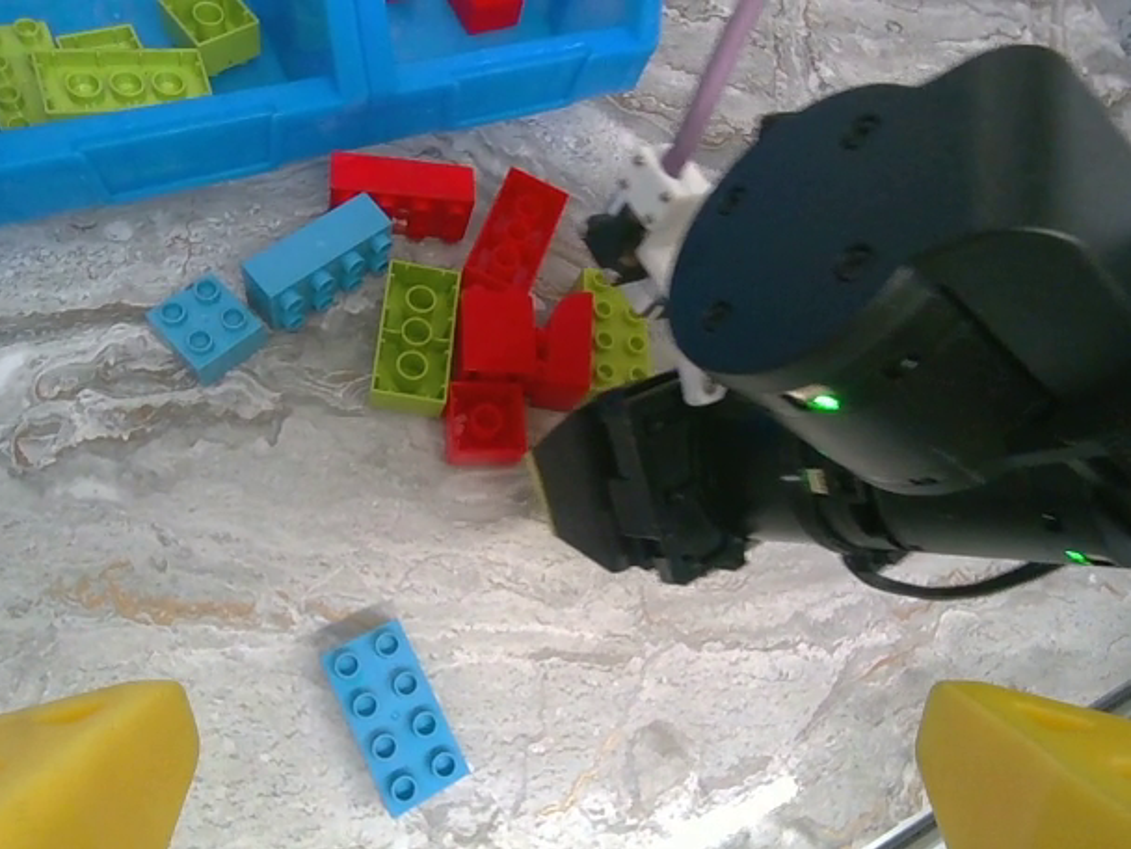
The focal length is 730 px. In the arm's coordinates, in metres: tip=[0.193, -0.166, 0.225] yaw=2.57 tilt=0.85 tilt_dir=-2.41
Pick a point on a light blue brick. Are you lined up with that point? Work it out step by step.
Light blue brick: at (393, 717)
Where the gripper would land if it went straight down: (405, 722)
Gap right in the picture ≈ -0.005 m
Gap up in the picture ≈ 0.002 m
Picture right, in the arm's axes = (cos(yaw), sin(yaw)) = (cos(2.57), sin(2.57)) = (-0.841, 0.541)
Picture up, in the arm's axes = (-sin(yaw), cos(yaw)) = (-0.541, -0.841)
Move = gap right × picture right + gap up × picture up = -0.005 × (-0.841, 0.541) + 0.002 × (-0.541, -0.841) = (0.003, -0.004) m
New position = tip + move = (0.193, -0.166) + (0.003, -0.004) = (0.196, -0.170) m
Length of the move = √(0.003² + (-0.004)²) = 0.005 m
Lined up (within 0.02 m)? 0.005 < 0.02, so yes
